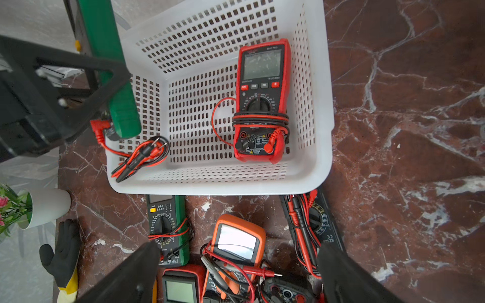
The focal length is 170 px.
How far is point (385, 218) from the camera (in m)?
0.24
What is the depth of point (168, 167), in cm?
36.8
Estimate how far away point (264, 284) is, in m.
0.25
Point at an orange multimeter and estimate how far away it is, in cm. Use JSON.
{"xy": [238, 242], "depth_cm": 26.3}
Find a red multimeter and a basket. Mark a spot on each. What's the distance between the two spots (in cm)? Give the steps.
Red multimeter: at (260, 119), depth ≈ 23.6 cm
Basket: at (180, 49), depth ≈ 32.3 cm
Difference in the image plane ≈ 19.6 cm
Depth difference = 32.3 - 23.6 = 8.7 cm
Total distance = sqrt(difference in the image plane^2 + depth difference^2) = sqrt(19.6^2 + 8.7^2) = 21.4 cm
